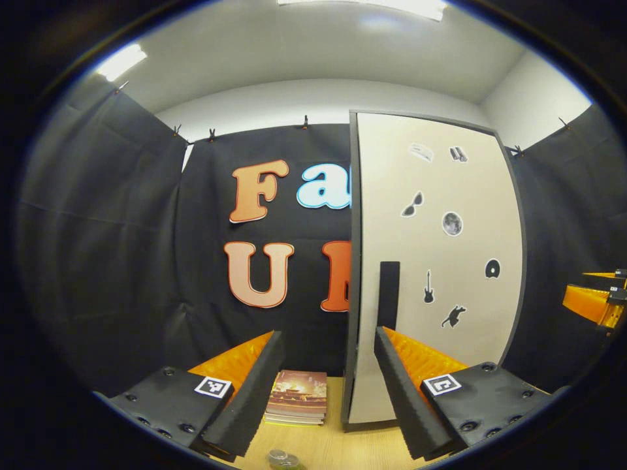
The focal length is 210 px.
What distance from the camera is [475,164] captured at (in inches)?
11.81

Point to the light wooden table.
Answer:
[334, 444]

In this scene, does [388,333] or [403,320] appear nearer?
[388,333]

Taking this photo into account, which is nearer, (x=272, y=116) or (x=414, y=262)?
(x=414, y=262)

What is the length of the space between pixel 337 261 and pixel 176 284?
74.3cm

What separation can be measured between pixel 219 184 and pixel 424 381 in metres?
1.05

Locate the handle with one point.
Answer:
(388, 294)

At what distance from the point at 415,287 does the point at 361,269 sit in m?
0.10

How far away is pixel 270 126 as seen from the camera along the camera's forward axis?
108.0 centimetres

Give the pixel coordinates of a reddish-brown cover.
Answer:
(298, 405)

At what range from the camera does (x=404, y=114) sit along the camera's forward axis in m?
0.35

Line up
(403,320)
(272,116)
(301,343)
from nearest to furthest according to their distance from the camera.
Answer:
(403,320)
(301,343)
(272,116)

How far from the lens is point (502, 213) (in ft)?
0.91

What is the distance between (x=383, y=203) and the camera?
1.079 feet

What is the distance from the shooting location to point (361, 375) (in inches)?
11.71

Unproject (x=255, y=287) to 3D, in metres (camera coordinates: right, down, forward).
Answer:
(-0.244, 0.246, 0.818)

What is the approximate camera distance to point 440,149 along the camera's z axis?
317 mm

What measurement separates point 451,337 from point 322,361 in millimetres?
633

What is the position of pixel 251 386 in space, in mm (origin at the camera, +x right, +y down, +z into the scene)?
(-31, 81, 70)

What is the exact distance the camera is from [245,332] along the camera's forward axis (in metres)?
0.81
